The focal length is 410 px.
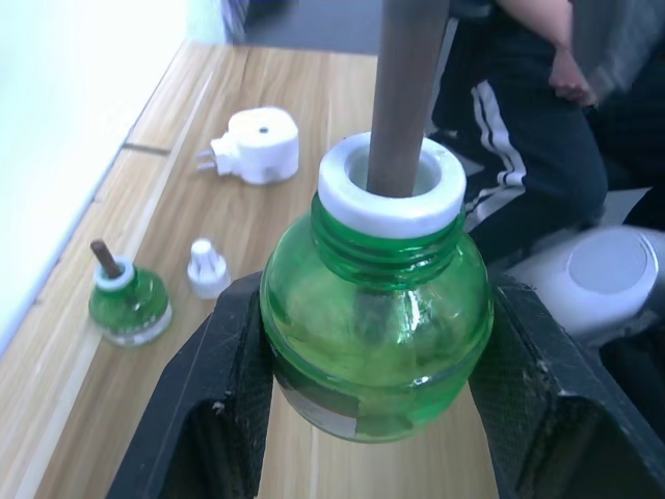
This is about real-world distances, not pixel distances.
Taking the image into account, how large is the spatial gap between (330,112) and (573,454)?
418 mm

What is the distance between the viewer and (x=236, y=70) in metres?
0.488

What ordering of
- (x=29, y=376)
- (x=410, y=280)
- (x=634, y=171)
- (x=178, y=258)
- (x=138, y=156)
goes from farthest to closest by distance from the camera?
(x=634, y=171) → (x=138, y=156) → (x=178, y=258) → (x=29, y=376) → (x=410, y=280)

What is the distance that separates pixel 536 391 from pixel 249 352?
0.044 m

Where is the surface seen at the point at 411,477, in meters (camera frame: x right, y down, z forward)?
(0.040, 0.119, 0.212)

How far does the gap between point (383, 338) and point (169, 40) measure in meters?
0.536

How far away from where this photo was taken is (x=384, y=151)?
61 millimetres

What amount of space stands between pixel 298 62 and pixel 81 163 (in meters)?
0.295

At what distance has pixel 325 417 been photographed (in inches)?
2.93

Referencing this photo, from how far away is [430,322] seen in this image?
67 millimetres

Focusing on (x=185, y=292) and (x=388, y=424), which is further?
(x=185, y=292)

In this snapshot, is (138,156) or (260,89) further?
(260,89)

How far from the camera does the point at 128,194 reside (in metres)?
0.334

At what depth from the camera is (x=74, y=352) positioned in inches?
9.59

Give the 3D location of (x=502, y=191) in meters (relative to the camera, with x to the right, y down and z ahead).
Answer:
(0.335, -0.112, 0.819)

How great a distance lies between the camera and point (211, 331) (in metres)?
0.068

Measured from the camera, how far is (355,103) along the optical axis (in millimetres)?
456

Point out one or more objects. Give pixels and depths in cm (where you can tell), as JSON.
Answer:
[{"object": "brown wick rod", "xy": [408, 83], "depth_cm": 5.5}, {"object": "small white cap", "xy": [208, 268], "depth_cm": 25.6}, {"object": "round green glass liquid bottle", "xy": [375, 306]}, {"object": "short brown wick", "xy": [104, 258], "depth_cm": 20.7}]
